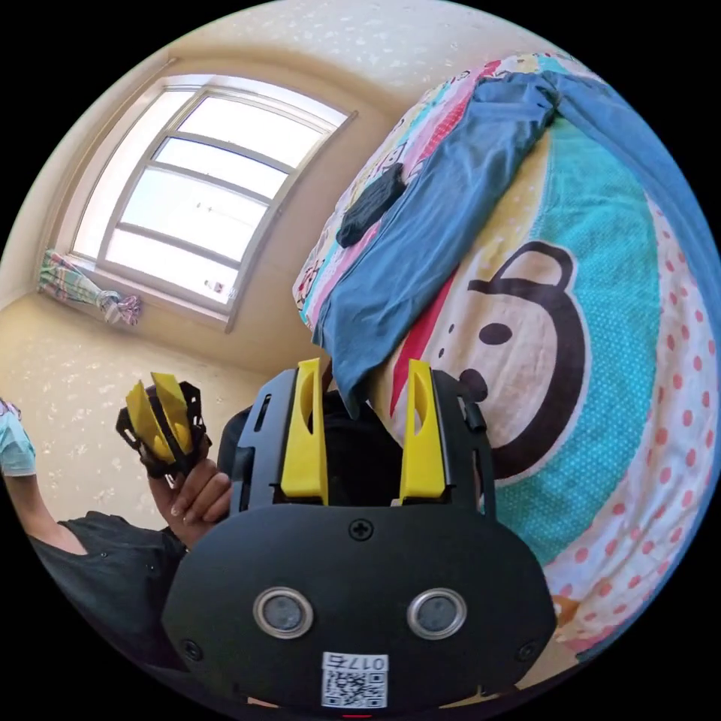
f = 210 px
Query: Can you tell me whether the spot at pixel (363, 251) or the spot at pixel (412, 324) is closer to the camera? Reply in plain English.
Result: The closer one is the spot at pixel (412, 324).
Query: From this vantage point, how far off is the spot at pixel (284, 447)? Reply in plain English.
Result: 71 mm from the camera.
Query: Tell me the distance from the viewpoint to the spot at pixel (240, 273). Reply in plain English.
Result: It's roughly 1214 mm from the lens.
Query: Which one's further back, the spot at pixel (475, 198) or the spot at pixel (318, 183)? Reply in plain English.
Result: The more distant is the spot at pixel (318, 183).
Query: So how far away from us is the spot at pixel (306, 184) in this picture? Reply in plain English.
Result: Maybe 1027 mm.
